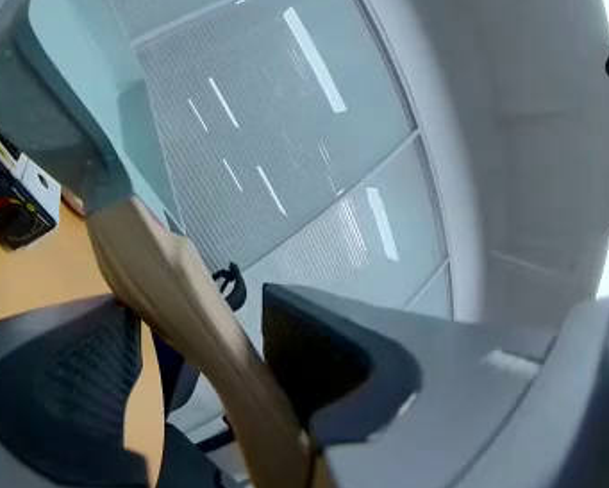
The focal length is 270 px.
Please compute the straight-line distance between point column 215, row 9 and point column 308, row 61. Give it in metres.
~0.507 m
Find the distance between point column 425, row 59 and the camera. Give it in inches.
~62.7 in
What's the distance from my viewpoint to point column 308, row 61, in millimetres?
~1119 mm
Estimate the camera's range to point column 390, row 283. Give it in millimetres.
~1906 mm
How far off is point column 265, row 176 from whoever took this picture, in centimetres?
~117.2 cm
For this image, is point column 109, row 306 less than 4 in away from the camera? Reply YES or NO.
YES
